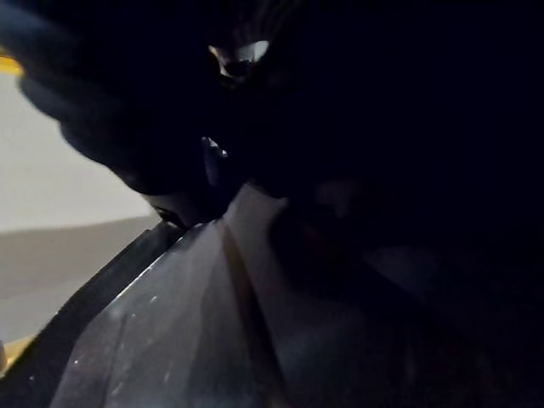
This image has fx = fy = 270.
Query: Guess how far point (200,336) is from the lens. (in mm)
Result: roughly 112 mm
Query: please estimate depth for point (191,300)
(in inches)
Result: roughly 4.9 in
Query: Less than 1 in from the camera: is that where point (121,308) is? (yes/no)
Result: no
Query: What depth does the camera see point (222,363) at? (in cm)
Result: roughly 10.1 cm
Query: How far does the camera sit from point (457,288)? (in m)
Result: roughly 0.100 m
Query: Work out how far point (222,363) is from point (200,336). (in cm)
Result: roughly 1.6 cm
